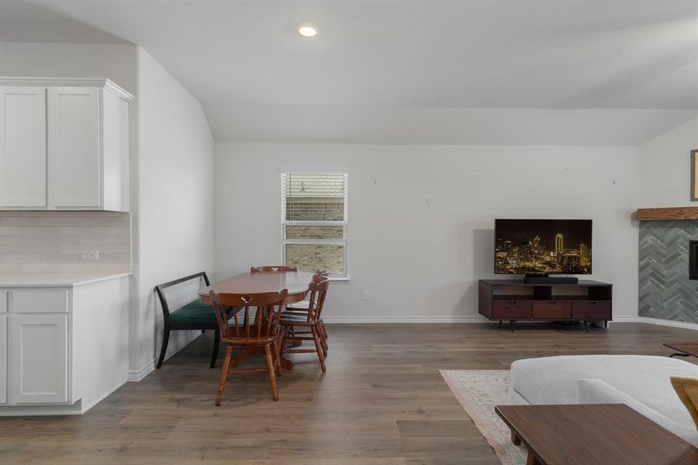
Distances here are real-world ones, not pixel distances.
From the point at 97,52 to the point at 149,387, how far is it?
113 inches

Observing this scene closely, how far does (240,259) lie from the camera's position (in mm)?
5320

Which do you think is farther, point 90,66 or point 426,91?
point 426,91

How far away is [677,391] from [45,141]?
3.95m

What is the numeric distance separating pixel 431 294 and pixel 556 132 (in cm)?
283

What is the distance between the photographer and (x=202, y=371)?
3416 mm

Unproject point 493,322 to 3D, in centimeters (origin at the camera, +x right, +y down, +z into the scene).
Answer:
(206, 128, 533)

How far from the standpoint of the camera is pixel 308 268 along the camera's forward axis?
5449 millimetres

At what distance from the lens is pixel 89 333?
2.71 m

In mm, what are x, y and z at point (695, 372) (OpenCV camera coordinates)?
(2054, 830, 2221)

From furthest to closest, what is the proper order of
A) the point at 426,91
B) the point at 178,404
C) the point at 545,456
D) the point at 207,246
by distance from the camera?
the point at 207,246 → the point at 426,91 → the point at 178,404 → the point at 545,456

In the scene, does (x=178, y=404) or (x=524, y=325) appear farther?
(x=524, y=325)

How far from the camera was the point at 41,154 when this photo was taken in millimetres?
2861

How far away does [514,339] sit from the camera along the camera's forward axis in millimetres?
4531

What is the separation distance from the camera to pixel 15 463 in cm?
206

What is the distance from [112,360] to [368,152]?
12.7ft

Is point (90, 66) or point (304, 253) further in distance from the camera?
point (304, 253)

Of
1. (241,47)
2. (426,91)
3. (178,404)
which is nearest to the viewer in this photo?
(178,404)

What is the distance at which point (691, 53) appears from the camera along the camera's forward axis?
3367 millimetres

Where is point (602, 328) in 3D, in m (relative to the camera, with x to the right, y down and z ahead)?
(3.42, 1.29, 5.05)

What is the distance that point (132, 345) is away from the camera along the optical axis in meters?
3.21

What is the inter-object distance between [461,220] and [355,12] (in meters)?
3.40

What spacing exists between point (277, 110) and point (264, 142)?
0.74 m
